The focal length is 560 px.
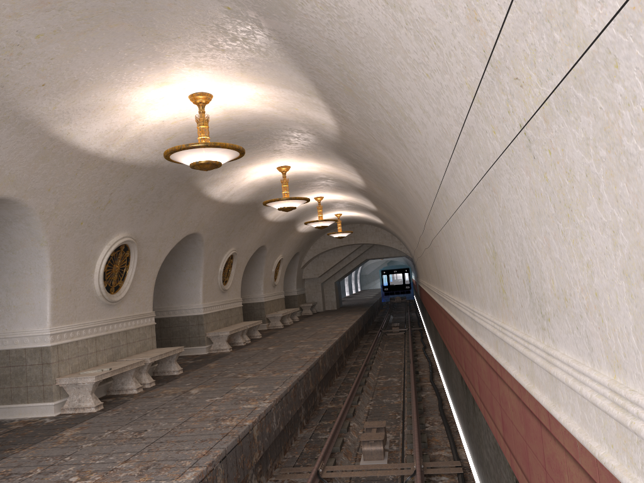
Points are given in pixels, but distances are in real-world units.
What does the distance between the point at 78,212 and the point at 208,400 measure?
3.27 m

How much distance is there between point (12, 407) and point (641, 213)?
28.9 ft

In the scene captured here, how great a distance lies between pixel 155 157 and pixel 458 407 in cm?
631

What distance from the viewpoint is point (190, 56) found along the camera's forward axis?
5816 mm

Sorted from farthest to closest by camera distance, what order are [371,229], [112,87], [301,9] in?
[371,229]
[112,87]
[301,9]

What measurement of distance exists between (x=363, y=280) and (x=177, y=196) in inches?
2119

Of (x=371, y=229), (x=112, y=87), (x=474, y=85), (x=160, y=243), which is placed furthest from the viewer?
(x=371, y=229)

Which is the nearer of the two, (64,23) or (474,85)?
(474,85)

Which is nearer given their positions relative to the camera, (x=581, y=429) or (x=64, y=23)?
(x=581, y=429)

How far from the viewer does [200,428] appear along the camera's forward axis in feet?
20.9

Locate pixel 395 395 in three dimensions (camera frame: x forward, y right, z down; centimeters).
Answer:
(1239, 163, 343)

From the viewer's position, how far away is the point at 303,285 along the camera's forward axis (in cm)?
2746

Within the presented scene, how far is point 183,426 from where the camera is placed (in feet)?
21.5

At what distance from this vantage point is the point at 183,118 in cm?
773

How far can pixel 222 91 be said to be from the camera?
692 centimetres

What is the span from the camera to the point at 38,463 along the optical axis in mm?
5534

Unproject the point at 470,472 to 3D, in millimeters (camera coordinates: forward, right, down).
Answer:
(7048, 1872, 2921)

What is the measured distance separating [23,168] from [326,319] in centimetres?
1612

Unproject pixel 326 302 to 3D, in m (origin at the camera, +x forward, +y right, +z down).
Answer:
(28.47, 0.24, 3.10)

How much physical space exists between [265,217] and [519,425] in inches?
533

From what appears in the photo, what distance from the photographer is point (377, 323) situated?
2980 cm

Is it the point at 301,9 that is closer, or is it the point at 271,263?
the point at 301,9

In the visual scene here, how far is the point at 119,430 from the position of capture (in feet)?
21.7
